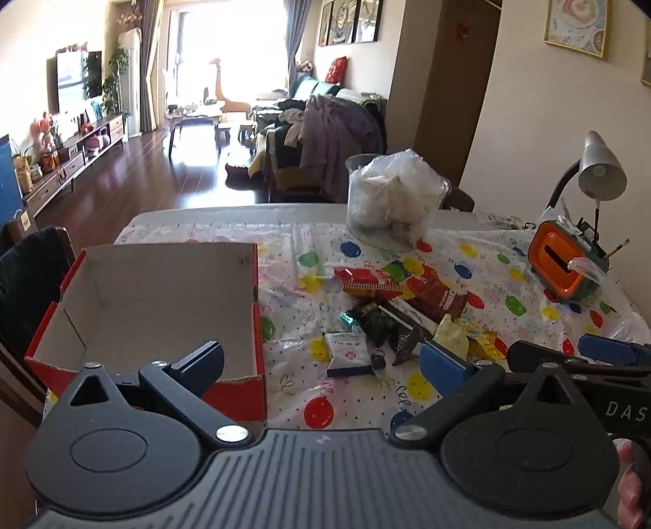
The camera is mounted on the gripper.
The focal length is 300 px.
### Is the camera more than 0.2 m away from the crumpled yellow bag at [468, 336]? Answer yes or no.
Yes.

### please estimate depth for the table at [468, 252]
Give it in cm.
67.3 cm.

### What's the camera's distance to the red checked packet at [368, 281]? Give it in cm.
47.2 cm.

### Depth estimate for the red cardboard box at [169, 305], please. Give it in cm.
43.2 cm.

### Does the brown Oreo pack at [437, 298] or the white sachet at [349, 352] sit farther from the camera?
The brown Oreo pack.

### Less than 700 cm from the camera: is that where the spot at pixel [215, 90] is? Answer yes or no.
Yes.

